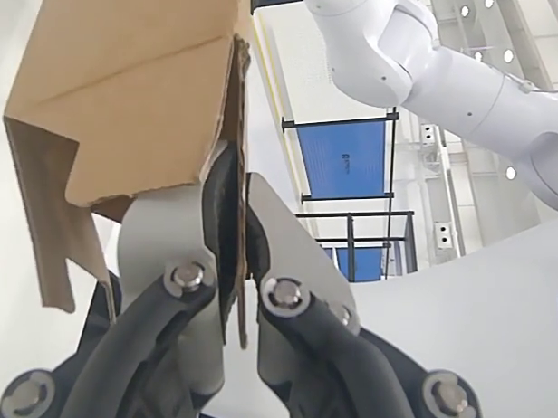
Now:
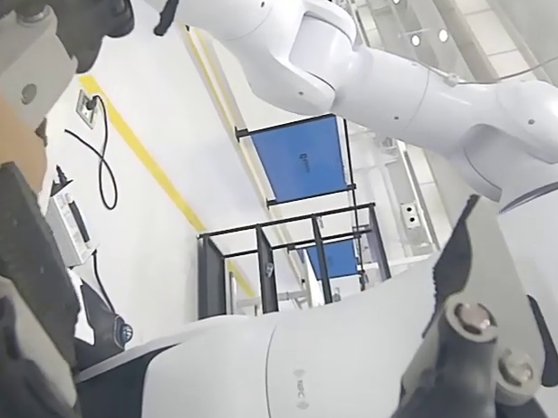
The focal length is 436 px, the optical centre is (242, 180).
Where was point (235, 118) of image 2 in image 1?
[283, 108]
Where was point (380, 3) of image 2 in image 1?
[447, 14]
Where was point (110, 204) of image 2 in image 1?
hidden
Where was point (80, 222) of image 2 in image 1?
hidden
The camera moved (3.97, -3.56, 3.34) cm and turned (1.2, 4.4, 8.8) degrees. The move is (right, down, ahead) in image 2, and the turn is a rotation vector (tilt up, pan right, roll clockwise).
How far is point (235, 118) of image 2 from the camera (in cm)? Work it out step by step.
Same point in image 1: (283, 108)
Lens distortion: small
Without the rotation = (283, 108) rotated by (-1.2, -4.4, -8.8) degrees = (239, 115)
Shift in x = 239 − 235 = 4 px, too small to triangulate
Depth ≈ 439.7 cm
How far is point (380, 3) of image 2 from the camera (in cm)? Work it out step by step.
Same point in image 1: (447, 14)
Lens distortion: small
Without the rotation = (447, 14) rotated by (-1.2, -4.4, -8.8) degrees = (380, 3)
Shift in x = 380 − 380 = 0 px, too small to triangulate
Depth ≈ 594.0 cm
